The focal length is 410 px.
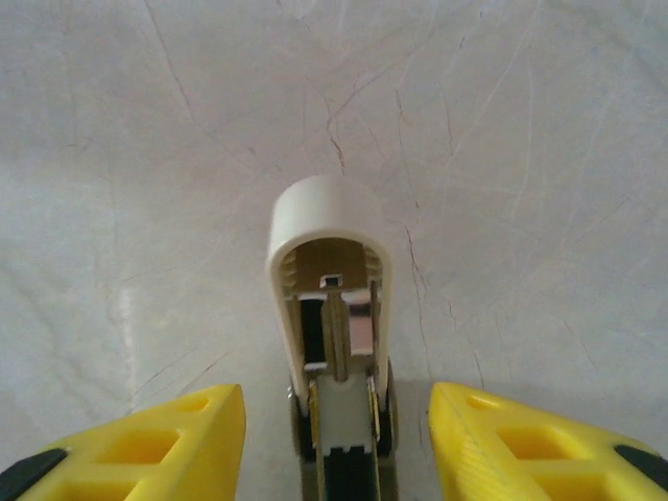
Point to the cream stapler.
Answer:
[329,240]

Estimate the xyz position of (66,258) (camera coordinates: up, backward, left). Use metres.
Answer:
(-0.002, -0.139, 0.090)

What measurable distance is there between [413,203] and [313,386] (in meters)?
0.071

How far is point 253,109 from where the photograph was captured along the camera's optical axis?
0.151 meters

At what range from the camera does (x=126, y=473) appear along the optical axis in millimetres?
58

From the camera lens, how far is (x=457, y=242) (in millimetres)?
137

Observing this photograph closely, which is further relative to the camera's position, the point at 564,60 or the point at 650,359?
the point at 564,60

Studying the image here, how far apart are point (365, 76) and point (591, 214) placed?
0.306 feet

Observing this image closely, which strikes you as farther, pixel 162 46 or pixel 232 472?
pixel 162 46

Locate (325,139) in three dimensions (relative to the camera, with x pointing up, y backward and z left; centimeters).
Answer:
(4.0, -14.7, 0.1)

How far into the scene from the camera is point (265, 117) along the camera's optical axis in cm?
15.0

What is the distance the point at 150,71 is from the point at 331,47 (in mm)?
70

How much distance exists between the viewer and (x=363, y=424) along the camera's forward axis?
10.5cm

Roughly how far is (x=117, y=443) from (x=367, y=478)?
64mm

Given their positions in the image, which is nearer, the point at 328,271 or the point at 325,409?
the point at 328,271

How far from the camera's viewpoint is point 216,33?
0.526ft

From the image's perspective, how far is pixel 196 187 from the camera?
0.144m

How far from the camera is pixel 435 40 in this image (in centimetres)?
15.6
